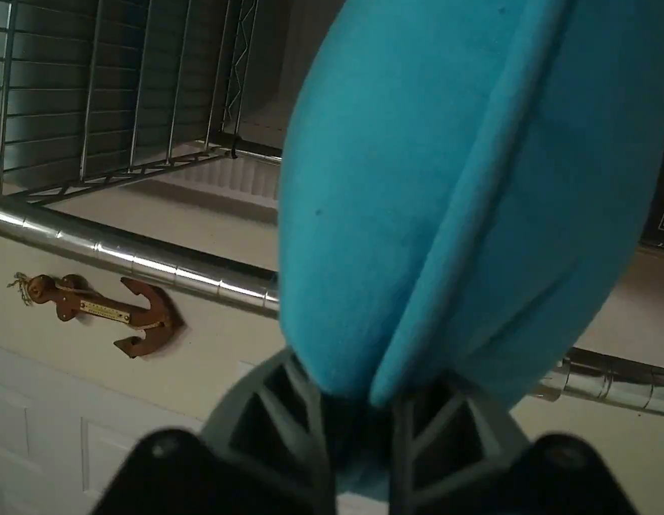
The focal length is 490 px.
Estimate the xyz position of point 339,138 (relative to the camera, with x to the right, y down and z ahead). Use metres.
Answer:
(0.001, -0.023, 0.094)

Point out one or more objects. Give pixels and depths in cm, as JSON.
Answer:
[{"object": "cushion", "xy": [464, 116], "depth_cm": 8.5}]

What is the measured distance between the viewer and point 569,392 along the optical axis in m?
0.241

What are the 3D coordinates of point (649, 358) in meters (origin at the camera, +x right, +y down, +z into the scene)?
(0.507, 0.167, 0.731)

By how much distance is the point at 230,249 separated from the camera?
0.830m

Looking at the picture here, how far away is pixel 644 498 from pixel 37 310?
46.88 inches

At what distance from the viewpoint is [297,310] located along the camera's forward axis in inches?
4.03

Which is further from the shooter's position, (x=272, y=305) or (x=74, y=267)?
(x=74, y=267)

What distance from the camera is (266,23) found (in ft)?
2.372

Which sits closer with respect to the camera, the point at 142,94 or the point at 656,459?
the point at 142,94

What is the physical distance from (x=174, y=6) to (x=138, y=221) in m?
0.440

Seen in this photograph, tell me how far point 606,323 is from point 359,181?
0.778 metres

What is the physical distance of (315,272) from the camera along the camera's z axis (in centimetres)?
9.8

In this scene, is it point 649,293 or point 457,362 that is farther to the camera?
point 649,293

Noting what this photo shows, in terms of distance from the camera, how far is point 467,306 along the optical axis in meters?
0.096

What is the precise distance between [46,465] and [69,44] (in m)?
1.112

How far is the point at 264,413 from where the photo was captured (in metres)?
0.094

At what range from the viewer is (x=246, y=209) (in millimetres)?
811
